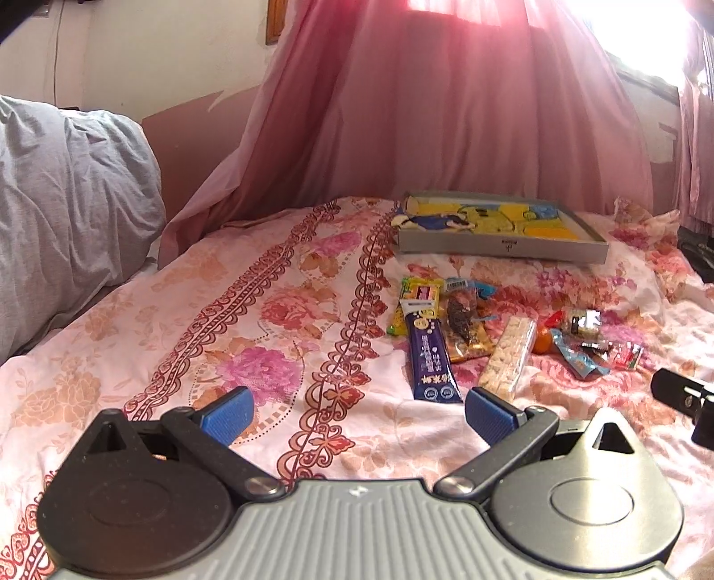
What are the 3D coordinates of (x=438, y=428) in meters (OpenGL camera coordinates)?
(0.059, -0.090, -0.233)

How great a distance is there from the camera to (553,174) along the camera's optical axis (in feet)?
2.373

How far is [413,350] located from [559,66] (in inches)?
34.08

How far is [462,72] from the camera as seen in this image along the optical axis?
0.630 m

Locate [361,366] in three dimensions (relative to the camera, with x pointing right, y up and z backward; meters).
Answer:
(0.001, -0.057, -0.331)

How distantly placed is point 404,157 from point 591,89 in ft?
1.713

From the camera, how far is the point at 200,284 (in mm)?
455

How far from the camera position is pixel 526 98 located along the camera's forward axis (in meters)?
0.612

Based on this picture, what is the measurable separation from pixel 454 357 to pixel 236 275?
34.7 centimetres

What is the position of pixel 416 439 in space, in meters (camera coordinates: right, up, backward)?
(0.042, -0.096, -0.230)

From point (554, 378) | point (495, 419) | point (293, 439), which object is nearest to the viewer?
point (495, 419)

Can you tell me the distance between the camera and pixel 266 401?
0.270 meters

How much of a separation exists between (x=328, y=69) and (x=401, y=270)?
1.763 ft

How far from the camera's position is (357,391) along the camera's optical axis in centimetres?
26.7

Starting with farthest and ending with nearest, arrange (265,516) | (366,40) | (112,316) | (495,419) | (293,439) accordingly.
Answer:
(366,40), (112,316), (293,439), (495,419), (265,516)

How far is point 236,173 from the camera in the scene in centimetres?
55.8

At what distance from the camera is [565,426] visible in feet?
0.270

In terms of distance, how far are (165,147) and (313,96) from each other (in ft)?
1.981

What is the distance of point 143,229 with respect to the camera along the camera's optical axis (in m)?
0.508

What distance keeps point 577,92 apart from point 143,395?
1.012 m

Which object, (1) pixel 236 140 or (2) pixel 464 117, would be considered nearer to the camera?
(2) pixel 464 117

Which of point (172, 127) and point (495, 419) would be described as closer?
point (495, 419)
